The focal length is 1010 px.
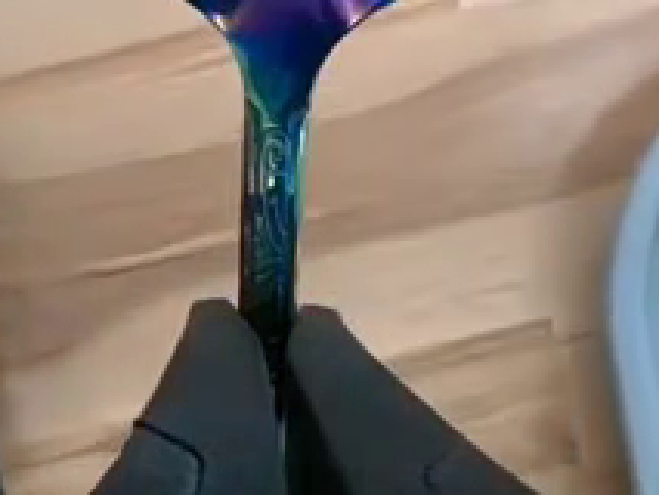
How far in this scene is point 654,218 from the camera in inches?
10.66

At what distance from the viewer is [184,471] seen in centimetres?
6.9

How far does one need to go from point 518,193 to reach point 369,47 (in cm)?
5.8

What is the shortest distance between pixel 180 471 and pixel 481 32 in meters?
0.227

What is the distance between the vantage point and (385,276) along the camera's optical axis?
28.1 cm

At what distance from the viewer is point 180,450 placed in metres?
0.072

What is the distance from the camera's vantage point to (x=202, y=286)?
273 millimetres

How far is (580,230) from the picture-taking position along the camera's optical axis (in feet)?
0.946

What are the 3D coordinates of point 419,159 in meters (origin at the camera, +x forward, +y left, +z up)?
(0.279, -0.024, 0.024)

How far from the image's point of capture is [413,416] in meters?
0.081

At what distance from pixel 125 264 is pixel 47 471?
0.061 meters

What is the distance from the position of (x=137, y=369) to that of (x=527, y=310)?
0.109 metres

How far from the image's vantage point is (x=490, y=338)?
0.289 m

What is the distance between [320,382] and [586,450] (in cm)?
22.7

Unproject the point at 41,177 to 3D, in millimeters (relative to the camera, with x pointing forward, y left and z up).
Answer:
(261, 77, 19)

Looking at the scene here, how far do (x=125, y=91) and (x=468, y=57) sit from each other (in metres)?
0.094

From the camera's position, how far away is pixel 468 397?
29.0 cm

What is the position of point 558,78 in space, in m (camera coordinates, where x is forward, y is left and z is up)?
(0.283, -0.062, 0.047)
